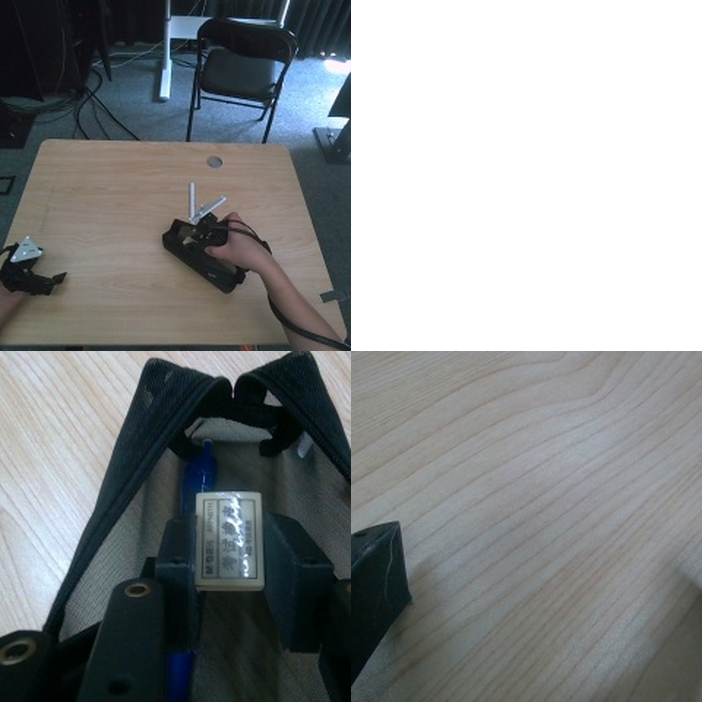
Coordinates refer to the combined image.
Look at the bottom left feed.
Prompt: Tell me the distance between the surface at (296, 506) and the small white eraser at (228, 543).
Response: 7.0 centimeters.

Prompt: Straight-line distance, the open black pencil case at (130, 474) to the surface at (245, 382)?
Response: 5.9 centimeters.

Prompt: Measure the straight-line distance from the surface at (296, 498) to the surface at (100, 451).
Response: 10.7 centimeters.

Prompt: In the actual world, the surface at (5, 685) is how far from the surface at (33, 616)?
Response: 11.8 centimeters.

